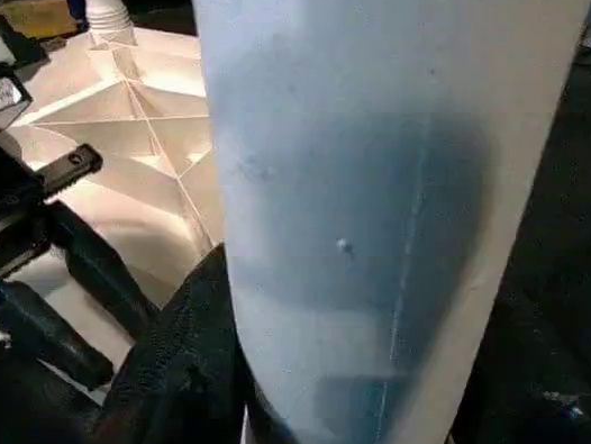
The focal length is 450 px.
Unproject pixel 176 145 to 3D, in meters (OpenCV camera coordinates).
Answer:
(-0.091, -0.059, 0.347)

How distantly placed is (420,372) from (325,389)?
1.3 cm

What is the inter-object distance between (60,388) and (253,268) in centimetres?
18.4

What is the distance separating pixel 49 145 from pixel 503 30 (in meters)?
0.377

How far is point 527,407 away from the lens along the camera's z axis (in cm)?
6.3

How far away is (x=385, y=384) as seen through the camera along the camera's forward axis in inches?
2.39

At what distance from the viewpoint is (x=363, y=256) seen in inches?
2.00

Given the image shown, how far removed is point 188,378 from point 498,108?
0.053 m

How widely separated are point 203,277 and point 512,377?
0.055 meters

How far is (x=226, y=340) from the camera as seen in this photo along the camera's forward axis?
0.072 metres

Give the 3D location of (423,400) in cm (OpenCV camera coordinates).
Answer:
(1.9, 2.6, 6.4)

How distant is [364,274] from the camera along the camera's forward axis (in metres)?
0.052

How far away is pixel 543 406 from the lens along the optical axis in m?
0.061

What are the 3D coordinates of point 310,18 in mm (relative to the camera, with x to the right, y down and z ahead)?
(1, -18, 40)

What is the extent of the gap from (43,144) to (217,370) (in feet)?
1.140

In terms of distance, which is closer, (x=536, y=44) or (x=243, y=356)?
(x=536, y=44)

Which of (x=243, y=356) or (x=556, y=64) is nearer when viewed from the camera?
(x=556, y=64)

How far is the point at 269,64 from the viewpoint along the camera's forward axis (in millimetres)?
44

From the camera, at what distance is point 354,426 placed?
0.065 m

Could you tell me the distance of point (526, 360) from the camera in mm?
67
